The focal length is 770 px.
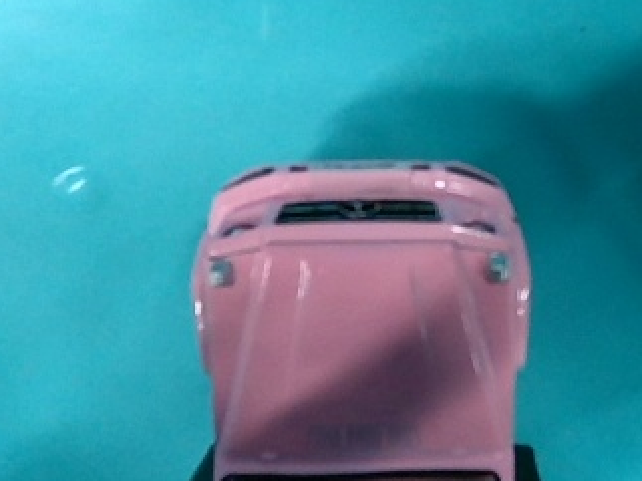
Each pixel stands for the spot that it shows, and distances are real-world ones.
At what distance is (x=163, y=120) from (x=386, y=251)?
68mm

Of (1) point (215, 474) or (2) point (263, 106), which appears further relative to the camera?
(2) point (263, 106)

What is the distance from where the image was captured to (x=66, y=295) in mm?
176

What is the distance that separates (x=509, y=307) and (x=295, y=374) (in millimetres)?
32

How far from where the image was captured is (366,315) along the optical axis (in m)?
0.110

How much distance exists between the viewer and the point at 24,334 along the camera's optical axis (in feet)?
0.594

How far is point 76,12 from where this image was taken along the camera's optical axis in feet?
0.487

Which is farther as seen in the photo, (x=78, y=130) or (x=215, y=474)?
(x=78, y=130)

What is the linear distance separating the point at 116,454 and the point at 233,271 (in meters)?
0.103

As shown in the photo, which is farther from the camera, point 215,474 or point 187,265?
point 187,265

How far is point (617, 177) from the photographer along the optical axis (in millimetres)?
158

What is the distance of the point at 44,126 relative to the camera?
159mm

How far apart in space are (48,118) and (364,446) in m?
0.092

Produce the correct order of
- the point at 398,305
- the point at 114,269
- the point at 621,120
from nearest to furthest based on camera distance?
the point at 398,305 → the point at 621,120 → the point at 114,269

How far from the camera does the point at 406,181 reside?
12.1 centimetres

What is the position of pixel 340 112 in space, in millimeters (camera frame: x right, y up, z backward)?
(4, 26, -155)

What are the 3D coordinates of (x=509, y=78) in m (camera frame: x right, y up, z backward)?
(0.038, 0.032, -0.150)

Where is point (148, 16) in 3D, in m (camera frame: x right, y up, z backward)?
(-0.032, 0.042, -0.148)

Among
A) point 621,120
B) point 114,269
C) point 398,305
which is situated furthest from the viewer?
point 114,269

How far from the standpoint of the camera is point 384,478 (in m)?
0.113

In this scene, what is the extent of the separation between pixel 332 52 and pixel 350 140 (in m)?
0.018

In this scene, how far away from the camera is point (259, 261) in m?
0.109

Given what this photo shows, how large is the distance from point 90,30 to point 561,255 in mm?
107
